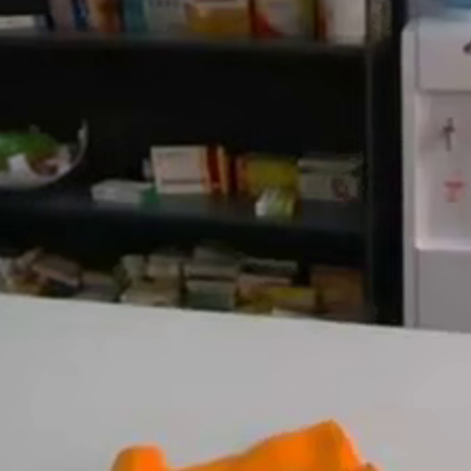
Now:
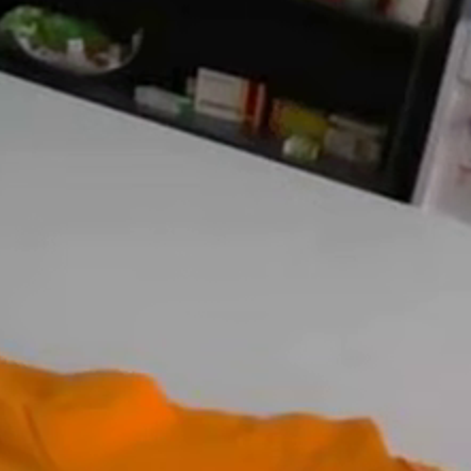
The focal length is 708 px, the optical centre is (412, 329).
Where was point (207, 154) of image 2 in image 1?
[88, 326]
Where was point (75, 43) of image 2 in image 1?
[17, 160]
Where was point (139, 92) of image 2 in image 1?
[96, 190]
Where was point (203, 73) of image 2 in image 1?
[156, 152]
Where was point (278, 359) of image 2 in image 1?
out of view
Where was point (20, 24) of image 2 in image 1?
out of view
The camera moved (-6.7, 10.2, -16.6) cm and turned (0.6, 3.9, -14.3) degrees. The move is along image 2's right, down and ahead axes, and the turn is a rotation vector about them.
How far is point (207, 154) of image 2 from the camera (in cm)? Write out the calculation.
In image 1: (88, 326)
Lens distortion: small
Without the rotation = (88, 326) rotated by (-0.6, -3.9, 14.3) degrees = (39, 245)
Parallax in x = 39 - 207 = -168 px
Pixels from centre = 39 - 412 = -373 px
Depth = (focal length · move right - pixels from centre · move ahead) / parallax = (708 · (-6.7) - (-373) · (-16.6)) / (-168) = (-4743.6 - 6191.8) / (-168) = -10935.4 / (-168) = 65.1 cm
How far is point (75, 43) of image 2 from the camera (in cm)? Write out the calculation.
In image 1: (17, 160)
Lens distortion: small
Without the rotation = (17, 160) rotated by (-0.6, -3.9, 14.3) degrees = (9, 60)
Parallax in x = 9 - 75 = -66 px
Pixels from centre = 9 - 412 = -403 px
Depth = (focal length · move right - pixels from centre · move ahead) / parallax = (708 · (-6.7) - (-403) · (-16.6)) / (-66) = (-4743.6 - 6689.8) / (-66) = -11433.4 / (-66) = 173.2 cm
